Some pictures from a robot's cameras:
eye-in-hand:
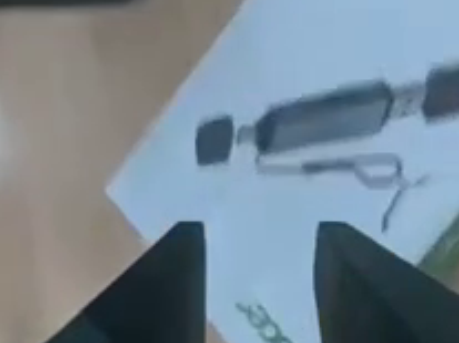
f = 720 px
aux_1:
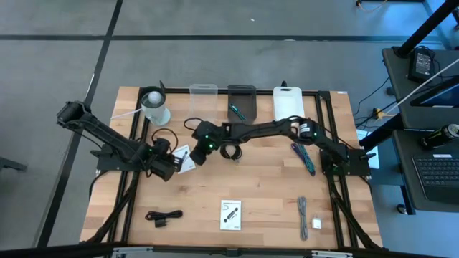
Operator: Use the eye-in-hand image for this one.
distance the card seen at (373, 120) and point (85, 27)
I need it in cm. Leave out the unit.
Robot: 12.6
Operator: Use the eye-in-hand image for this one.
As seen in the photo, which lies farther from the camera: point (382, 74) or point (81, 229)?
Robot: point (81, 229)
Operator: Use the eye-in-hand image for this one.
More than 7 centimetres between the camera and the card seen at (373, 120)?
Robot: Yep.
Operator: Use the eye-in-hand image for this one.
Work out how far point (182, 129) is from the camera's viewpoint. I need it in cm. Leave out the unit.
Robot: 19.8
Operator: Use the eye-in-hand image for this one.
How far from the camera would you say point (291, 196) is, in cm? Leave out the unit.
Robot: 17.4
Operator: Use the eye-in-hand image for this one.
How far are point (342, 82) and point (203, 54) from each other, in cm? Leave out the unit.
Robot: 5.9
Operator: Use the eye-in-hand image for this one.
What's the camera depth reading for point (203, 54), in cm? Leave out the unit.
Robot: 21.9
